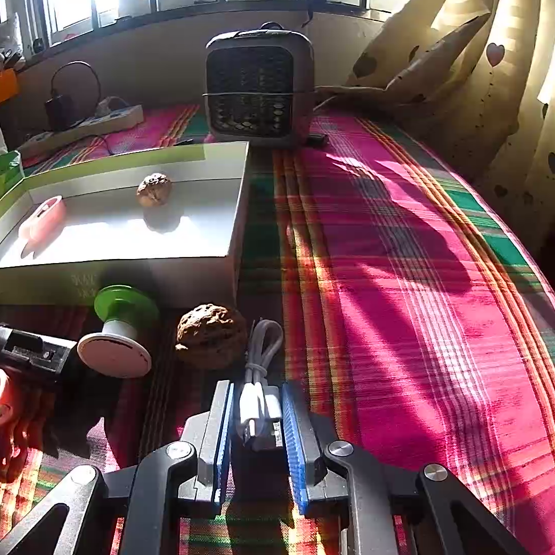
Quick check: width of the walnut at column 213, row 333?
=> 0.029 meters.
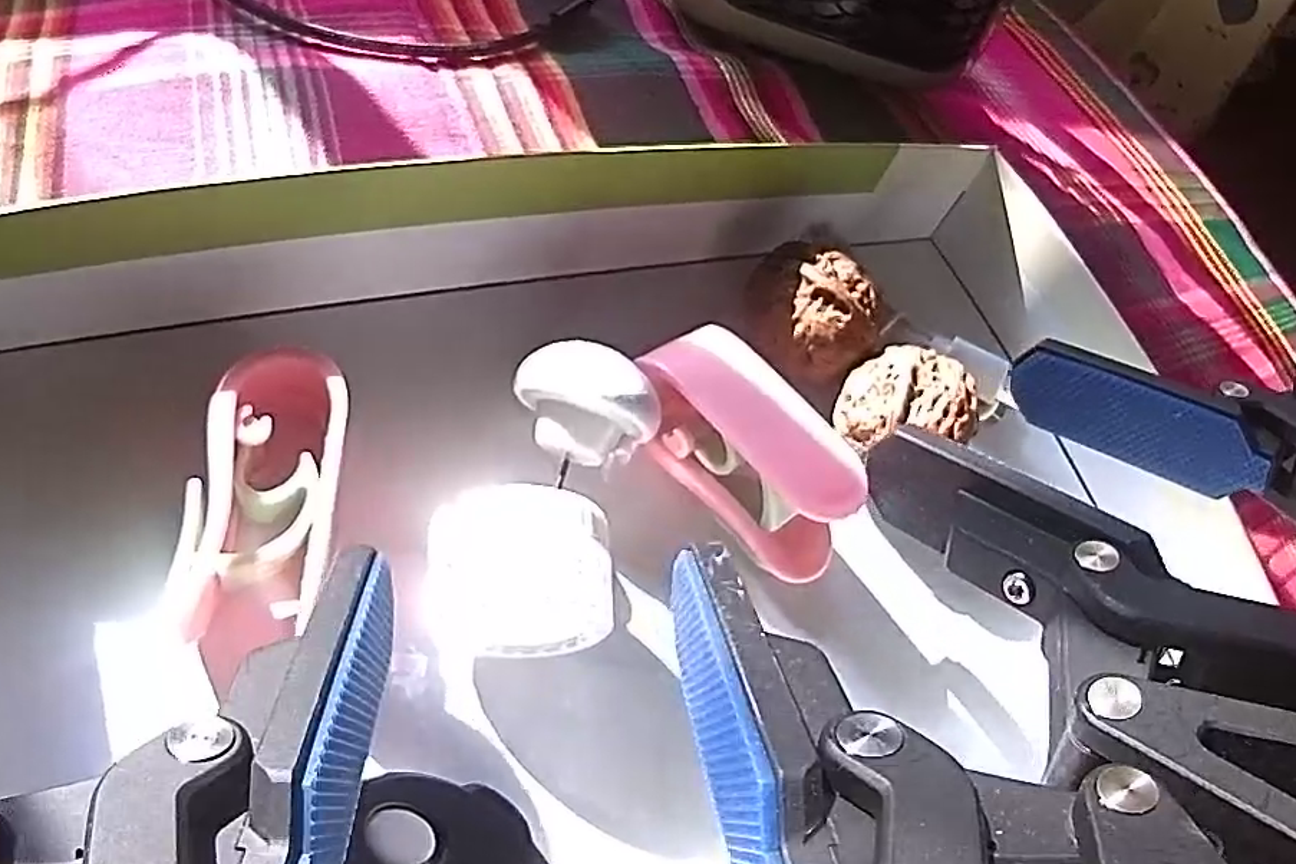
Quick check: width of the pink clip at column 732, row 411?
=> 0.026 meters.
